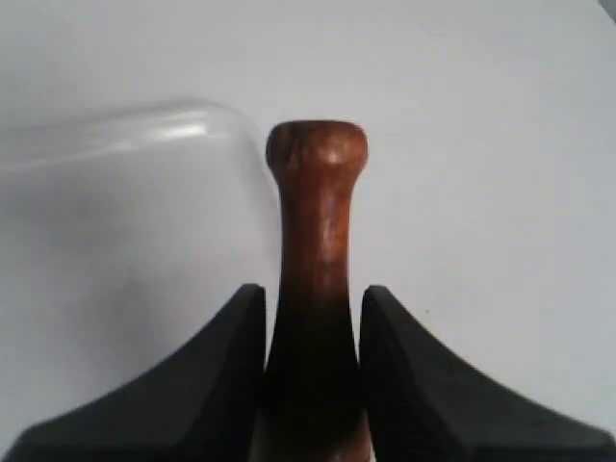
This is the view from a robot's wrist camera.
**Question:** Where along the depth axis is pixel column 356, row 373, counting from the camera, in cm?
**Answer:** 10.9cm.

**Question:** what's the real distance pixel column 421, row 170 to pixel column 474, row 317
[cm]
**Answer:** 9.8cm.

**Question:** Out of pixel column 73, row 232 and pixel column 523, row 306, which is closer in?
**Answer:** Pixel column 73, row 232.

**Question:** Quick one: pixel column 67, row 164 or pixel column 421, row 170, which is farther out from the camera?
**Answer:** Pixel column 421, row 170.

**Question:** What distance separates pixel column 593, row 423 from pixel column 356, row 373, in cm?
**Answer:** 23.0cm.

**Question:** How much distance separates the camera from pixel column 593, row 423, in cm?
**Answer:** 26.6cm.

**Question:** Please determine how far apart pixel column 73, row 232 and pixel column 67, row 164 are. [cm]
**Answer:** 4.1cm.

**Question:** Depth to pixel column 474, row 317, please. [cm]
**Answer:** 27.1cm.

